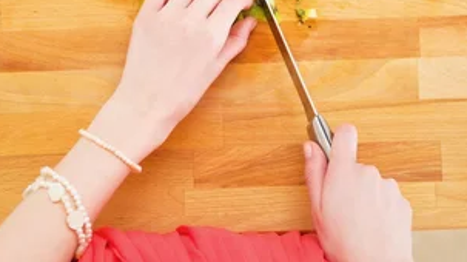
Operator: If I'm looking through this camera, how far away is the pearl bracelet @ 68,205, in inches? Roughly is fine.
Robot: Roughly 32 inches.
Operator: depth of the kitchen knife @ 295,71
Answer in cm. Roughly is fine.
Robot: The camera is 86 centimeters from the kitchen knife @ 295,71.
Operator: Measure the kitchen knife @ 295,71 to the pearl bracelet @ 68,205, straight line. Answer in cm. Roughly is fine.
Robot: About 18 centimeters, straight-line.
